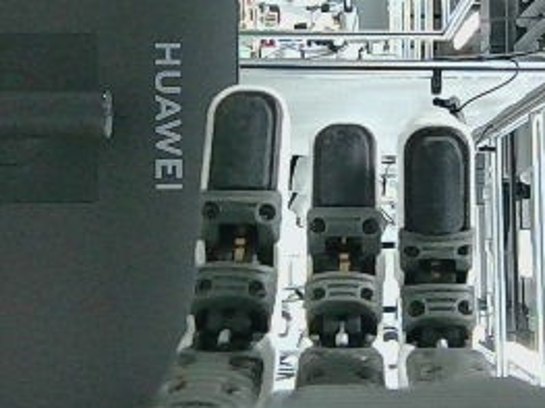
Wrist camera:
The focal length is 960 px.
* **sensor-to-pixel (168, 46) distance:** 69.2 cm
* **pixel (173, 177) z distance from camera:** 69.6 cm
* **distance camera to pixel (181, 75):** 69.2 cm
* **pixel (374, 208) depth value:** 22.9 cm
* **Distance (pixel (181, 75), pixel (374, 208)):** 48.1 cm
